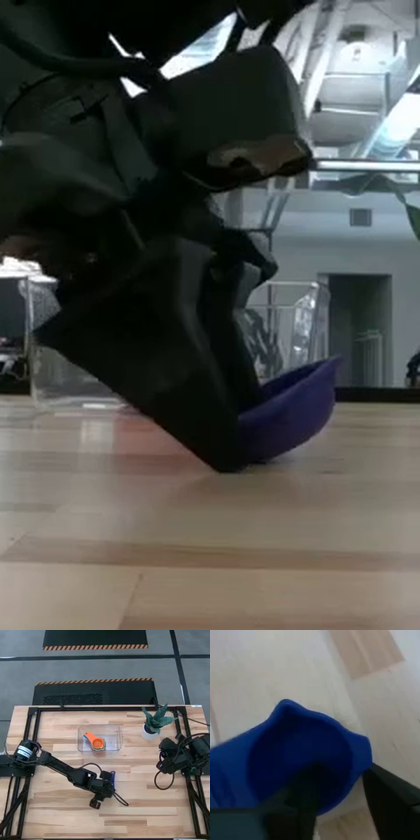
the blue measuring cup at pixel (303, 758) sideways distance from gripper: 0.020 m left.
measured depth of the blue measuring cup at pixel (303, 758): 0.097 m.
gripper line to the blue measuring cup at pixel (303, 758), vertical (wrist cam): 0.012 m up.
